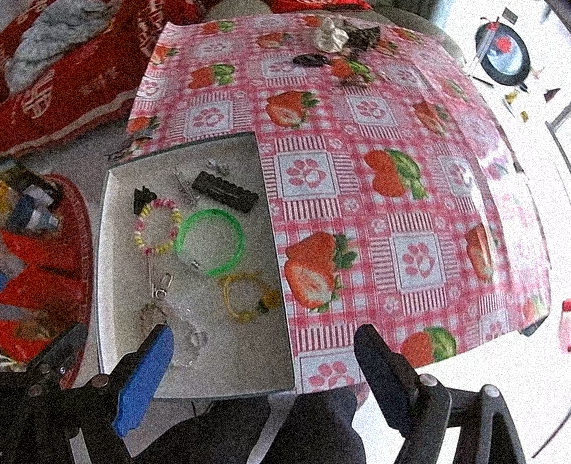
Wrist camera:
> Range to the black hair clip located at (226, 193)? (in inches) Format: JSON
{"value_in": 12}
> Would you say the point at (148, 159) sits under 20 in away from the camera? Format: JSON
{"value": true}
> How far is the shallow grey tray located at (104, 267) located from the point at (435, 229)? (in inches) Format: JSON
{"value_in": 17}
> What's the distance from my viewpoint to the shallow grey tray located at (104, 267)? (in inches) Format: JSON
{"value_in": 10}
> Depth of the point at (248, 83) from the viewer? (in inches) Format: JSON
{"value_in": 15}
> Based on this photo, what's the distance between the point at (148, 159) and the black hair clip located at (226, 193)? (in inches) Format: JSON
{"value_in": 5}
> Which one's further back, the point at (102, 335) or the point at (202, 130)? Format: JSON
{"value": "point at (202, 130)"}
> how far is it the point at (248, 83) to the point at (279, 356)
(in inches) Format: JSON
{"value_in": 16}
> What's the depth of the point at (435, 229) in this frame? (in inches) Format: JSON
{"value_in": 12}
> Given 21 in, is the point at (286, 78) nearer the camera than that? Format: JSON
{"value": true}
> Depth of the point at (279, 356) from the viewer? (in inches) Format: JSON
{"value_in": 9}
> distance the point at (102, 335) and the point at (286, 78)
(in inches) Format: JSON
{"value_in": 18}
